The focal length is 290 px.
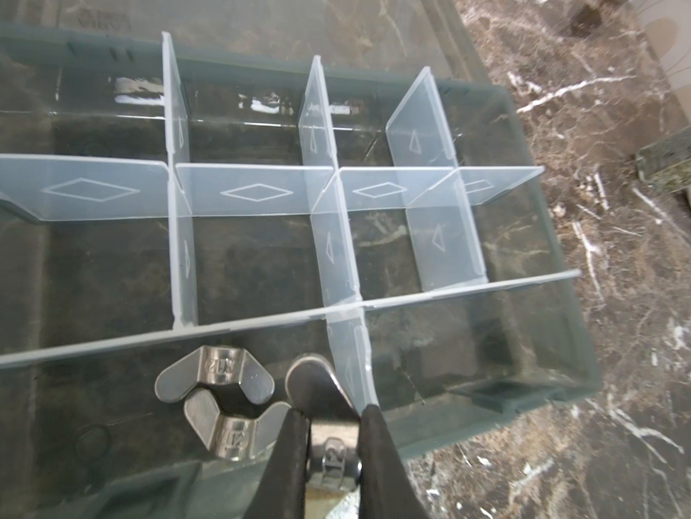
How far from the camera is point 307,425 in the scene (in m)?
0.086

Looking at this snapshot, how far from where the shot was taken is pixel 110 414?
0.443 ft

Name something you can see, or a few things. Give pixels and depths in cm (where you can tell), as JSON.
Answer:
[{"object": "silver wing nut", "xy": [312, 382], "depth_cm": 9.0}, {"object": "clear divider", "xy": [347, 359]}, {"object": "organiser box", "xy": [566, 342], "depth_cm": 19.2}]

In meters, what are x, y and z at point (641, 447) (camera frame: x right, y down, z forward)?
(0.234, 0.140, 0.243)

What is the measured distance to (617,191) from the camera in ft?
1.042

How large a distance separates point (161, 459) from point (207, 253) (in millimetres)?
99

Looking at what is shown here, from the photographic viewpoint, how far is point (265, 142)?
0.637ft

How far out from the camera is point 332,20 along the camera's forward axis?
0.244 metres

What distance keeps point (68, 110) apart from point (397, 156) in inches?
8.03

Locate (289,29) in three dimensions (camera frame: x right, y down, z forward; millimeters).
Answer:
(-45, -169, 227)

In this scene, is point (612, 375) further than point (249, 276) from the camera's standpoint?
Yes

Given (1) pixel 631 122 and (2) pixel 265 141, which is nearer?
(2) pixel 265 141

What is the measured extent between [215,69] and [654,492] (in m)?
0.412

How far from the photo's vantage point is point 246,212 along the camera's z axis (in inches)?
6.74

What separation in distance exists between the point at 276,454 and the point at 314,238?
5.14 inches

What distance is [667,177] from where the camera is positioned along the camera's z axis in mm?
321

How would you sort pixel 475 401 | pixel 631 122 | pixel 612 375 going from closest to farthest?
pixel 475 401
pixel 612 375
pixel 631 122

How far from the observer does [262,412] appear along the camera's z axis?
0.154 meters
